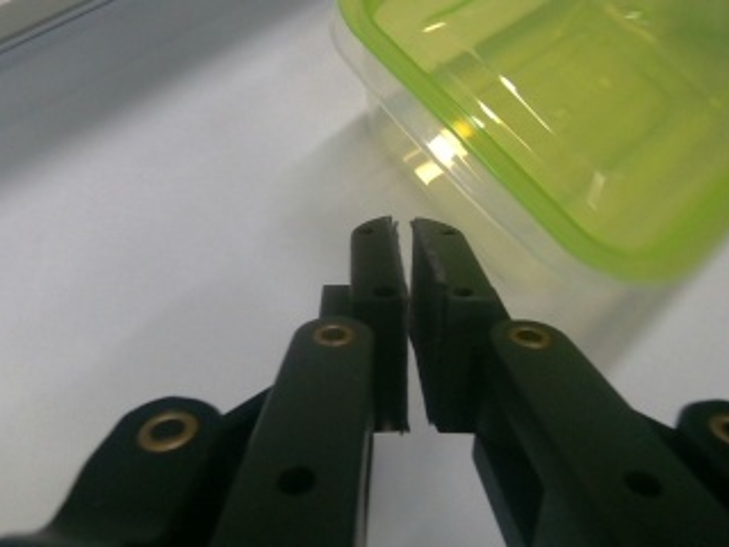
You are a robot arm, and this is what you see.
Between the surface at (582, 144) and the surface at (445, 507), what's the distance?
0.13 meters.
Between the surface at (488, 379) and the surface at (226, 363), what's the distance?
0.08 meters.
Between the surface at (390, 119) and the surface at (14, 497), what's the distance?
0.15 meters.
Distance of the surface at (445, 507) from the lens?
0.13 meters.
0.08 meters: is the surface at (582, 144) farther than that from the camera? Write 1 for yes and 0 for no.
1
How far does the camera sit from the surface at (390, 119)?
0.17 meters.
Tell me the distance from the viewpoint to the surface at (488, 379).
0.08 meters.
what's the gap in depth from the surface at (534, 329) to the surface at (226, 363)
0.06 meters.
